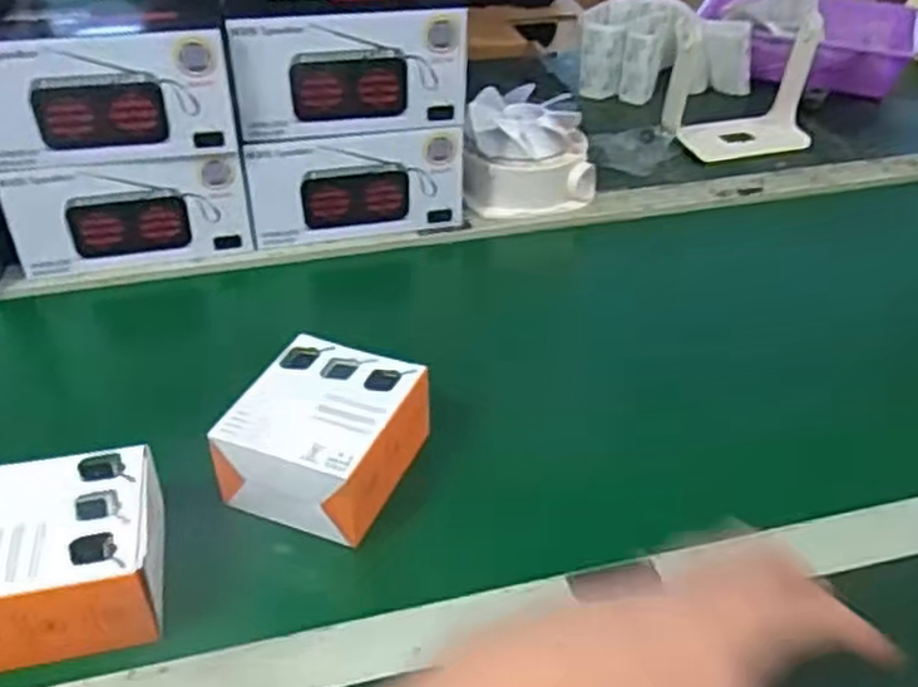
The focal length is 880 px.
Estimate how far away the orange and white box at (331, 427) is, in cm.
57.3
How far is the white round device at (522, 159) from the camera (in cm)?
87.3
